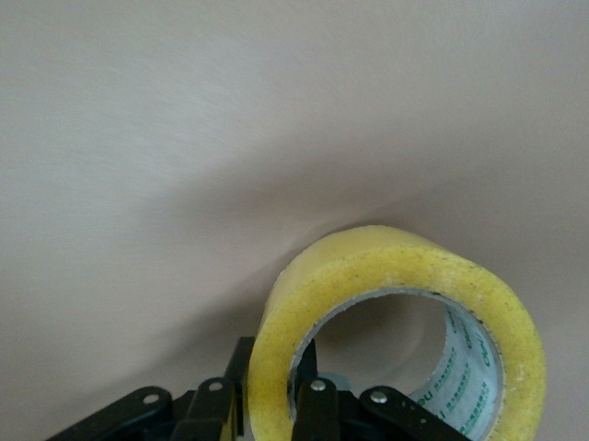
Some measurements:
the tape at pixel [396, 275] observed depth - 12.6 centimetres
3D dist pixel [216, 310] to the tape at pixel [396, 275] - 10.5 centimetres
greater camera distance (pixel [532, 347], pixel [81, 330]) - Pixel [81, 330]
